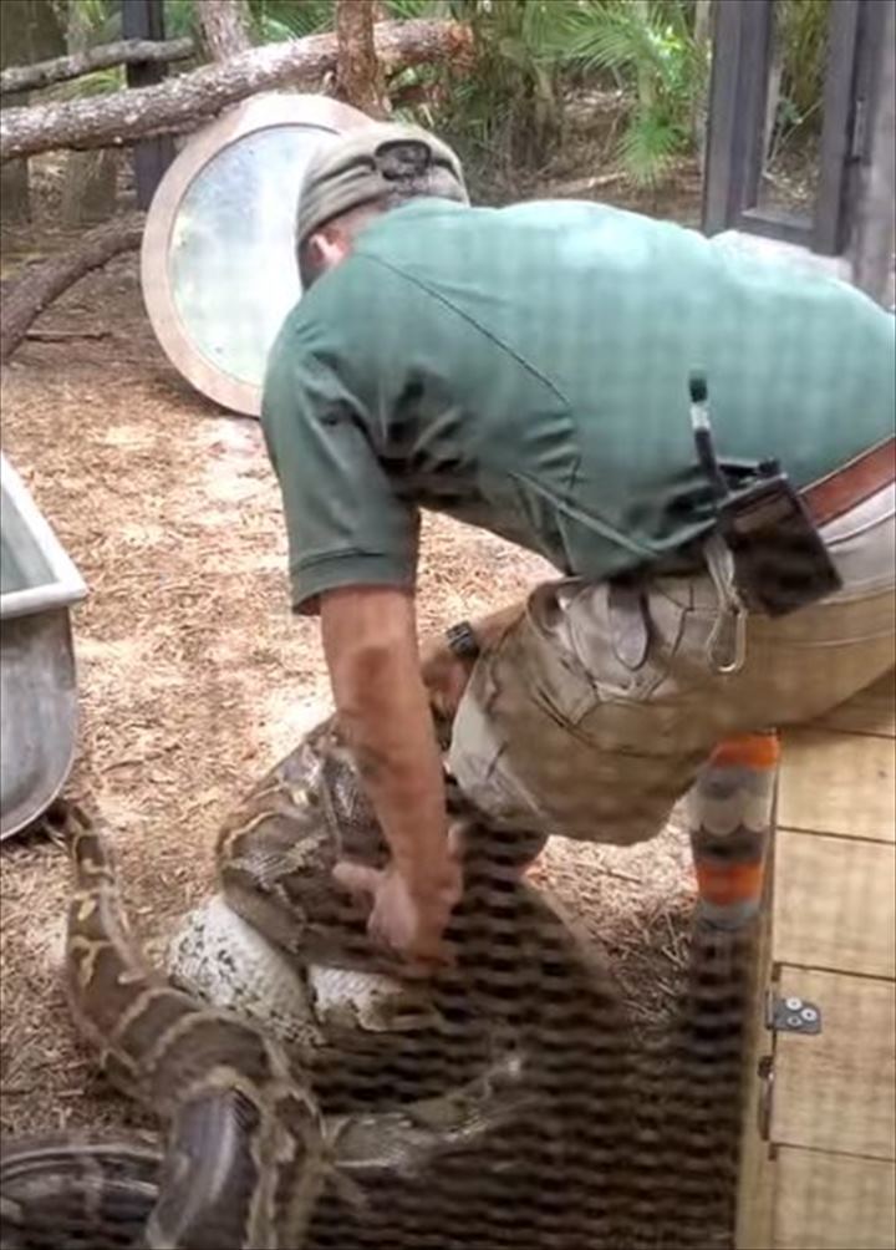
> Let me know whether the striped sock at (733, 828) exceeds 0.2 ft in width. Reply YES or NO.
YES
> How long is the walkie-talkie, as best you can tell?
It's 0.8 ft long.
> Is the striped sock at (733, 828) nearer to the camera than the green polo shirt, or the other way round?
The green polo shirt.
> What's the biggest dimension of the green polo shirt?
close to 2.2 ft
